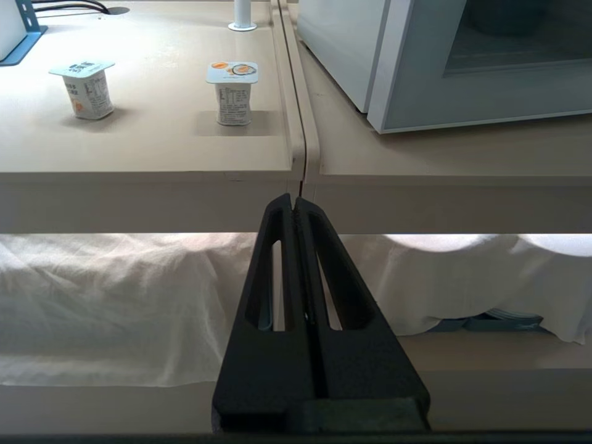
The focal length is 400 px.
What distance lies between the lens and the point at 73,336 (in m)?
0.750

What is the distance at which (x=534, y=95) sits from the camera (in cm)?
52.7

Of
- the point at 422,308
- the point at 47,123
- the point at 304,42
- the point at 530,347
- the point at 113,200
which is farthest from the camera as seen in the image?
the point at 530,347

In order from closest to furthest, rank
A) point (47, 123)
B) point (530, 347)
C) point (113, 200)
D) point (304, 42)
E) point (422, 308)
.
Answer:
point (113, 200), point (47, 123), point (304, 42), point (422, 308), point (530, 347)

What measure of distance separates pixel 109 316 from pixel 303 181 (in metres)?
0.512

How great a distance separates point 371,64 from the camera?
484 millimetres

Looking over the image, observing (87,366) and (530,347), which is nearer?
(87,366)

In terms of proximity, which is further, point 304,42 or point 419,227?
point 304,42

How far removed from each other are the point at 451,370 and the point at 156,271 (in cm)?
62.4

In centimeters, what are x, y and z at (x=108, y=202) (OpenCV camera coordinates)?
(-21.8, -2.3, 45.0)

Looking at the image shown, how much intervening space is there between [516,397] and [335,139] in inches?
31.76

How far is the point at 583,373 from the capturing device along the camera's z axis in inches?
35.23

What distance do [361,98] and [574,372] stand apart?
774 millimetres

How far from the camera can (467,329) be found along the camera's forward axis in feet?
2.970

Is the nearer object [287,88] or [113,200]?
[113,200]

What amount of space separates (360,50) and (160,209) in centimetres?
31.0

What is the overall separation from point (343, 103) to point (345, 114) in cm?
3.2

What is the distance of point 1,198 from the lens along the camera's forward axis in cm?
43.0

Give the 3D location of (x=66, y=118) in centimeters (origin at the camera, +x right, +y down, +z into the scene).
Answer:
(-30.1, -13.6, 50.1)

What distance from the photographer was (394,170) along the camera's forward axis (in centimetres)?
46.6

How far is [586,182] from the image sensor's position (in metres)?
0.494

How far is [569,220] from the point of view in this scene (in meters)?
0.537

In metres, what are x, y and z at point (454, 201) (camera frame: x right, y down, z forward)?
(0.184, -0.024, 0.494)
